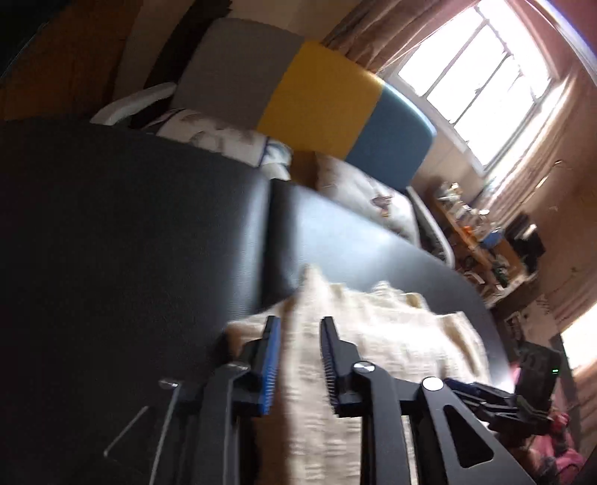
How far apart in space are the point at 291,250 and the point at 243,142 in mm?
474

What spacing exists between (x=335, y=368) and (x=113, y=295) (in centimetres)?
18.3

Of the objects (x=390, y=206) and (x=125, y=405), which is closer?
(x=125, y=405)

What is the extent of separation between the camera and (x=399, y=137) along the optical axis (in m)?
0.82

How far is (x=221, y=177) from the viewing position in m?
0.32

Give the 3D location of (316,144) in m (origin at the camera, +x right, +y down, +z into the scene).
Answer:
(0.074, -0.457, 0.813)

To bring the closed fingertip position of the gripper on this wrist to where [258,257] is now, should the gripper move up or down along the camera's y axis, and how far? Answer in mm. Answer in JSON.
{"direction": "up", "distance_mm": 40}

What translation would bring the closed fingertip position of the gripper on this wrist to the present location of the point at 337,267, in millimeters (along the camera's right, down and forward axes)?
(54, -27, 181)

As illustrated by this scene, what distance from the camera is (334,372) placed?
0.241 feet

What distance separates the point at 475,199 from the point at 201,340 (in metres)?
1.95

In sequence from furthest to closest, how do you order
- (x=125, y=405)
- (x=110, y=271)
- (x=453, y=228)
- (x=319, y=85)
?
(x=453, y=228)
(x=319, y=85)
(x=110, y=271)
(x=125, y=405)

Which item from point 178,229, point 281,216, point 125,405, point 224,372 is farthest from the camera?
point 281,216

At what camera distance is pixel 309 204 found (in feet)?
1.24

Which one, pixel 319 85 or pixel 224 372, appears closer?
pixel 224 372

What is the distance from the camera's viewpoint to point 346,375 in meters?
0.07

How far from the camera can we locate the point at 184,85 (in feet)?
1.91

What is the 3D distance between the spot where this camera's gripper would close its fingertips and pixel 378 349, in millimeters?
97

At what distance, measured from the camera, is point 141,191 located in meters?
0.23

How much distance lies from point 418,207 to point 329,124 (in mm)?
530

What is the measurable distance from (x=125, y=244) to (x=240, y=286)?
0.13 meters

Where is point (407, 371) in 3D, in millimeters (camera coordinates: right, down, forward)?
(103, 103, 180)

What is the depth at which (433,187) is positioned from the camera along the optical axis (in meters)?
1.28

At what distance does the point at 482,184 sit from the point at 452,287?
1.43 metres

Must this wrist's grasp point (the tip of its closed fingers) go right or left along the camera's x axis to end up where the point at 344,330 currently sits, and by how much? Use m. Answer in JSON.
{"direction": "right", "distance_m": 0.040}

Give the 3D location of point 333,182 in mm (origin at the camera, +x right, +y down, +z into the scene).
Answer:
(123, -269, 741)

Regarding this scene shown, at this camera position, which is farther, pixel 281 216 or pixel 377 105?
pixel 377 105

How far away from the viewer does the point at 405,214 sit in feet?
2.80
